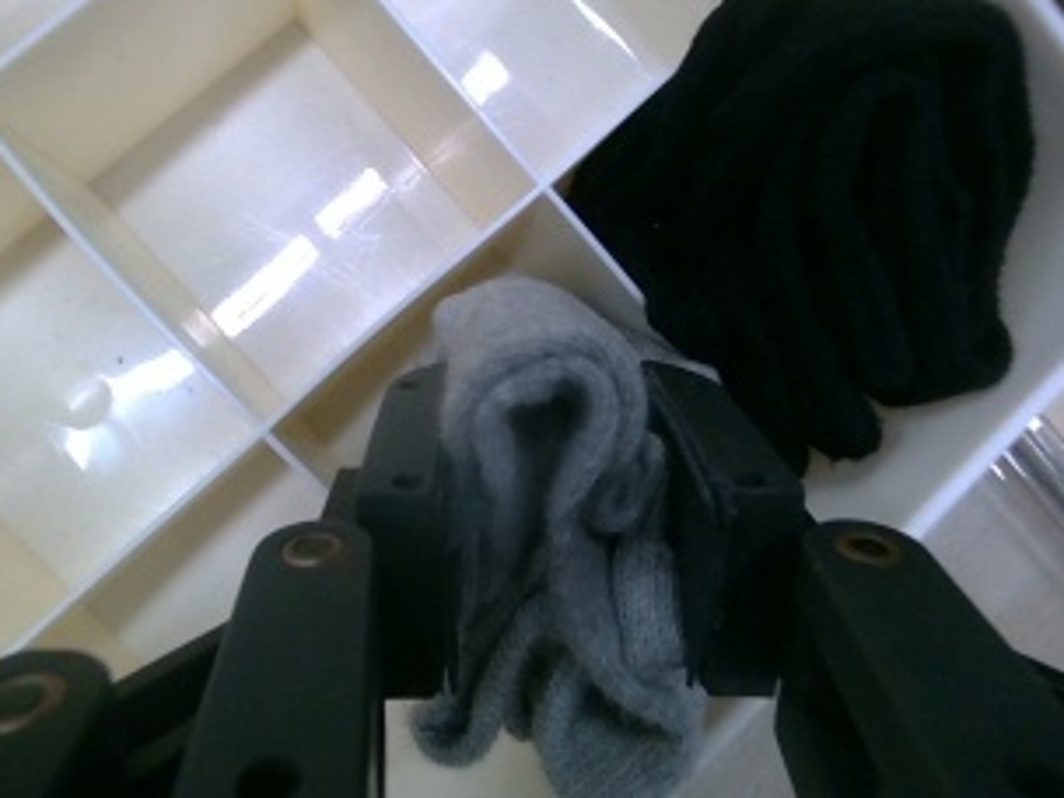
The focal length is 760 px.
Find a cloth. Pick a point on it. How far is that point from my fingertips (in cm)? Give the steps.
Where the fingertips would meet: at (546, 421), depth ≈ 11.2 cm
Cloth: at (799, 194), depth ≈ 10.6 cm
Ahead = object depth − fingertip depth = 10.6 − 11.2 = -0.6 cm
Right of the fingertips ≈ 3.5 cm
Down from the fingertips ≈ -3.2 cm
Straight-line distance = √(ahead² + right² + down²) = √((-0.6)² + 3.5² + (-3.2)²) = 4.8 cm
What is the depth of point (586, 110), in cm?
16.7
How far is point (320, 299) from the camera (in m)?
0.16
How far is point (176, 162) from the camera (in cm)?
15.4
